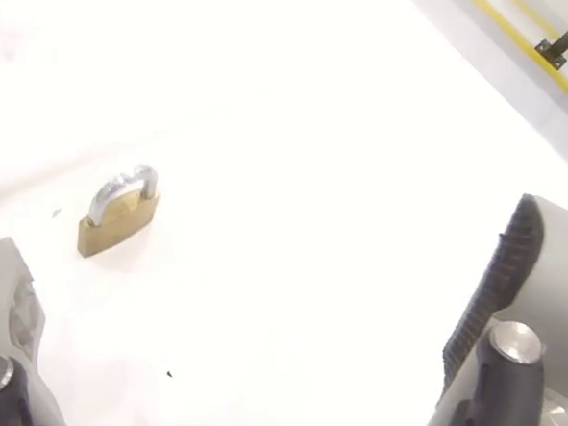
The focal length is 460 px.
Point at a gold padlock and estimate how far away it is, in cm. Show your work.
Pixel: (120, 220)
Edges: (78, 233), (158, 185)
Span in the image = √((158 - 78)² + (233 - 185)²) = 93 px
Real span ≈ 4.8 cm
Depth = focal length × real span / span in the image = 460 × 4.8 / 93 = 23.7 cm
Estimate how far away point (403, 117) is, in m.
0.401
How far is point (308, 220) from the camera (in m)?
0.317
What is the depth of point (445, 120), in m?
0.421
